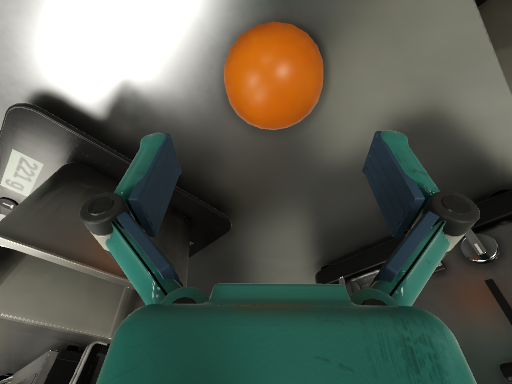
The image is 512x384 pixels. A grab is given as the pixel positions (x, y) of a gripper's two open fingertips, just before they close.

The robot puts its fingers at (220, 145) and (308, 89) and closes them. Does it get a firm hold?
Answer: No

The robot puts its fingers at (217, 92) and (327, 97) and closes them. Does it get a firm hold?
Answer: Yes

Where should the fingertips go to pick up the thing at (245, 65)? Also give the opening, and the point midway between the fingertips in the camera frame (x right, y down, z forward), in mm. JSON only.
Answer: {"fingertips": [[211, 83], [338, 69]], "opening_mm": 90, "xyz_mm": [12, -82, 188]}

